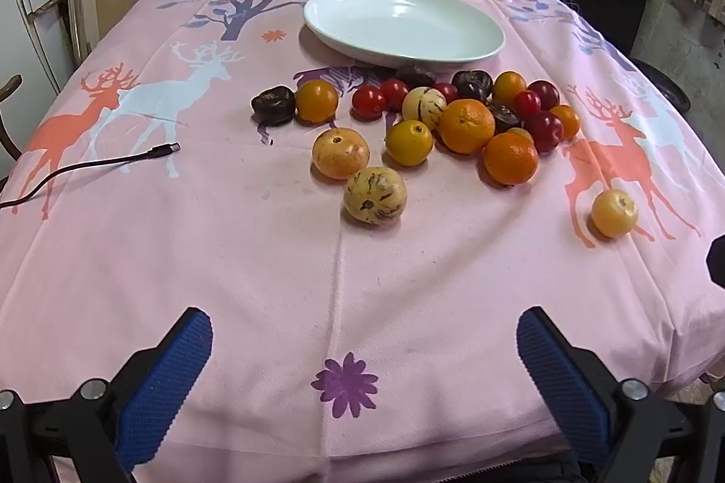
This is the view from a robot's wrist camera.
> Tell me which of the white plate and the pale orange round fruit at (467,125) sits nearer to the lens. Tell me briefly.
The closer one is the pale orange round fruit.
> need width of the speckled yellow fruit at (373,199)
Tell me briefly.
Best guess: 41 millimetres.
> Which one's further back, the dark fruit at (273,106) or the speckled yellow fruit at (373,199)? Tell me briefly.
The dark fruit is the more distant one.
